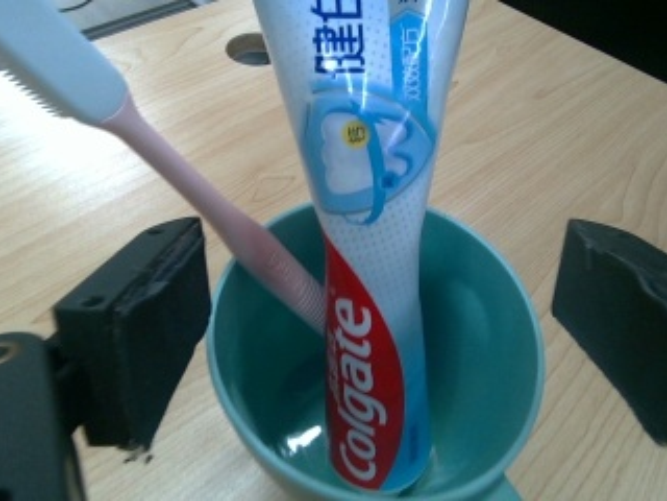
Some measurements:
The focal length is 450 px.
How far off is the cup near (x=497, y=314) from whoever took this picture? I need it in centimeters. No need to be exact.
13 centimeters
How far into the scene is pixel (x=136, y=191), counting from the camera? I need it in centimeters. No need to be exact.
27 centimeters
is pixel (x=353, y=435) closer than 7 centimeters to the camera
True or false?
false
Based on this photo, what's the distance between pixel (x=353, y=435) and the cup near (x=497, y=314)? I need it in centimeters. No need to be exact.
6 centimeters
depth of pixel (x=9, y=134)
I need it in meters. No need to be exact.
0.29 meters
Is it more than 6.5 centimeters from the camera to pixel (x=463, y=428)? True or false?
true
